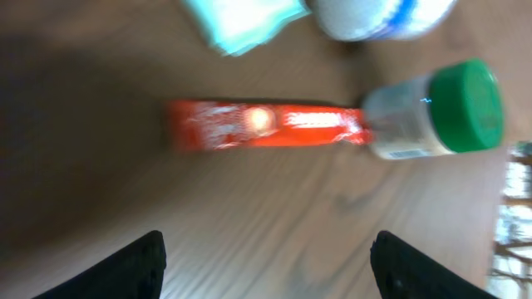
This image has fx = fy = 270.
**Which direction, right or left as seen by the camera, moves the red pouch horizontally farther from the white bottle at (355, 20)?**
left

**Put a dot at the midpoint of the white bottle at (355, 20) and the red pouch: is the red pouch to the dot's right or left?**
left

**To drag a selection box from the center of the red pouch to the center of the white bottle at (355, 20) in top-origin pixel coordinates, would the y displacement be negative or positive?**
negative

